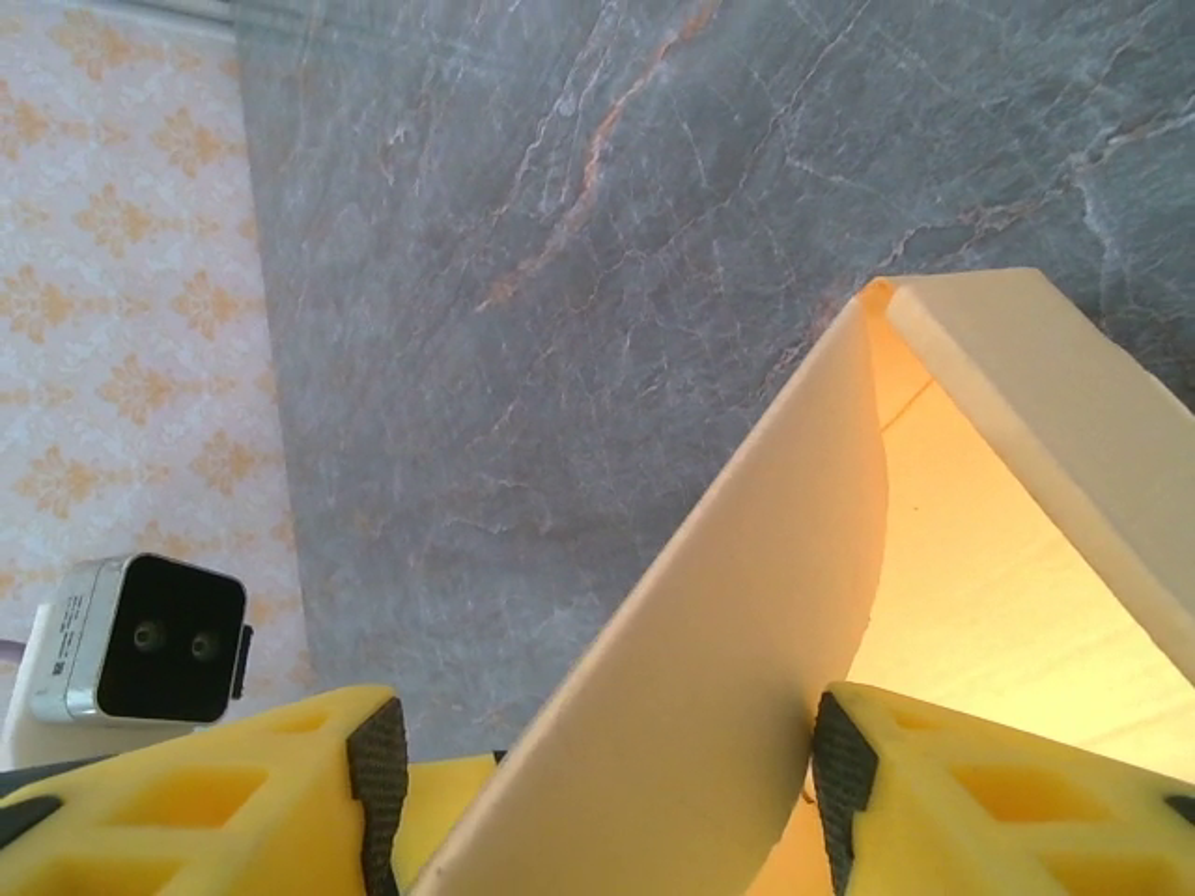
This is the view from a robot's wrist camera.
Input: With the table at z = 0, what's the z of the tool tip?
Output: approx. 111 mm
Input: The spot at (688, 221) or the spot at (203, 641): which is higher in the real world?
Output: the spot at (203, 641)
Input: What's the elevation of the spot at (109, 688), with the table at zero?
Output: approx. 158 mm
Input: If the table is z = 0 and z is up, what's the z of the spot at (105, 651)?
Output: approx. 157 mm
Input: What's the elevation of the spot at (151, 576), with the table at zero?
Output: approx. 145 mm
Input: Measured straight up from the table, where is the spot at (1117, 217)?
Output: approx. 0 mm
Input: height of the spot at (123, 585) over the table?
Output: approx. 151 mm
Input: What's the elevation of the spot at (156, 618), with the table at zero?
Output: approx. 145 mm
